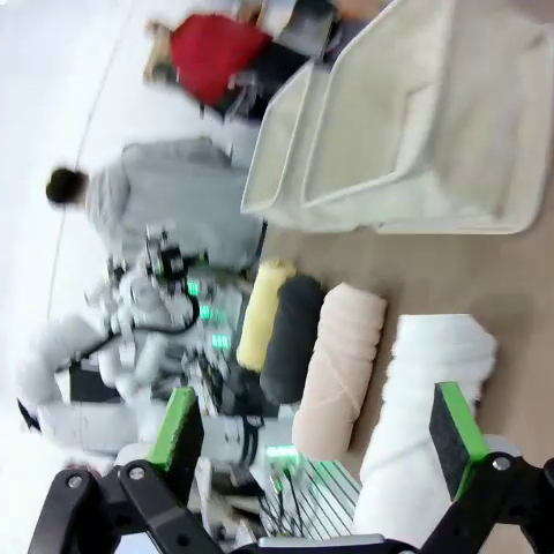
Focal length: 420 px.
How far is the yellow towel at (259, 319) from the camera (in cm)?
85.9
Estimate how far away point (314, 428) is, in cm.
48.8
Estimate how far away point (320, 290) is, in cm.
67.4
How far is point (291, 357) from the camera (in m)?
0.650
